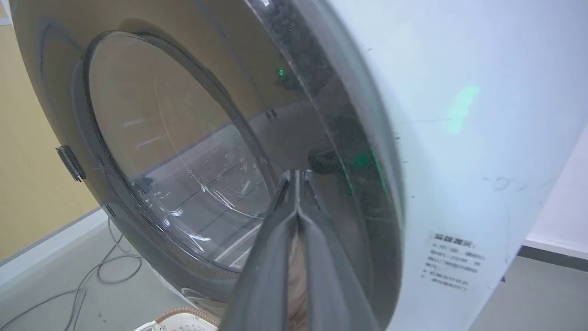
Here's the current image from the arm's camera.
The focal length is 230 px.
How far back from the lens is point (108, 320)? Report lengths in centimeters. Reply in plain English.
Around 56.2 centimeters.
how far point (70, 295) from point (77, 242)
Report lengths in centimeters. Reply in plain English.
The distance is about 26.7 centimeters.
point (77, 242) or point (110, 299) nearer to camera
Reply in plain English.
Point (110, 299), I think.
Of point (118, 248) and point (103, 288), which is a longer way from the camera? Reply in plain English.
Point (118, 248) is further away.
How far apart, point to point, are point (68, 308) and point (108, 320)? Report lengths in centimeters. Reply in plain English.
Somewhere around 15.3 centimeters.
